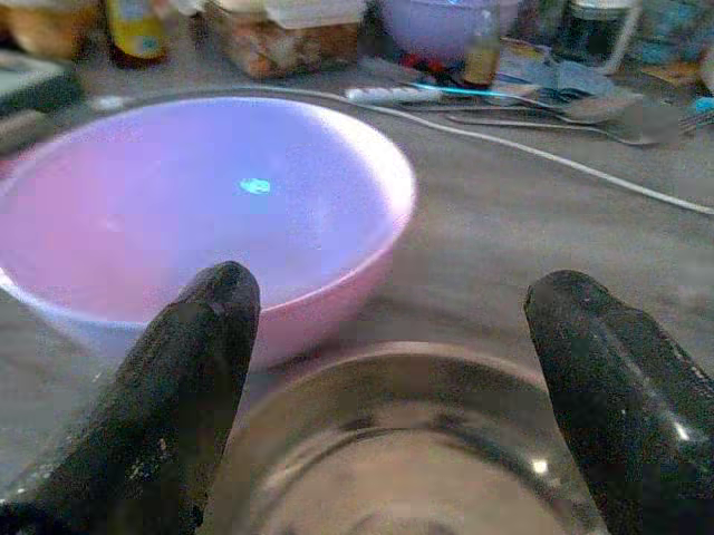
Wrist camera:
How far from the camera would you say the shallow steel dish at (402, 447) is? Approximately 14.2cm
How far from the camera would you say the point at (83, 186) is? Approximately 17.1cm
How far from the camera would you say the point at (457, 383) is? Approximately 14.5cm
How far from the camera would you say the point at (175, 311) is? Approximately 7.3cm
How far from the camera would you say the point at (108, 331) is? Approximately 10.8cm
